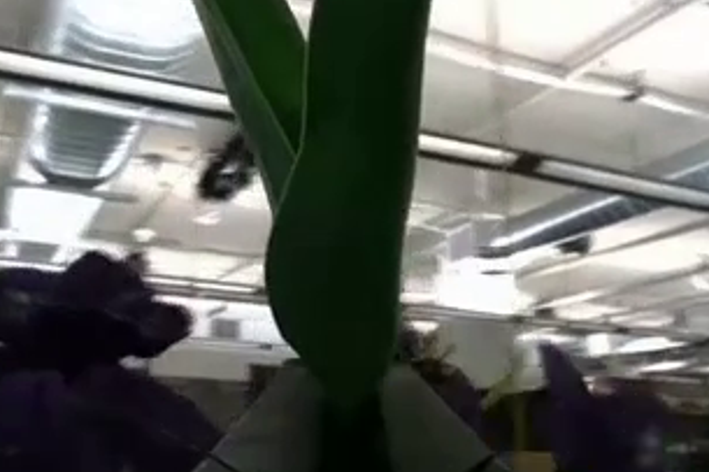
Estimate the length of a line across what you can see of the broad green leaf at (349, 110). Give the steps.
Actual size ≈ 1.4 cm
Edges: (305, 105), (418, 120)
Size in pixels = √((418 − 305)² + (120 − 105)²) = 114 px
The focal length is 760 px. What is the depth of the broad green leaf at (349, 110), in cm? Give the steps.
Distance = focal length × actual size ÷ size in pixels = 760 × 1.4 ÷ 114 = 9.3 cm
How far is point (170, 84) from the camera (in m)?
2.764
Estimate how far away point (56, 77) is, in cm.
259.3
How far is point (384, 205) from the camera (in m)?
0.095
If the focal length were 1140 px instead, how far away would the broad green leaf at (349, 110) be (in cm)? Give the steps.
Distance = focal length × actual size ÷ size in pixels = 1140 × 1.4 ÷ 114 = 14.0 cm
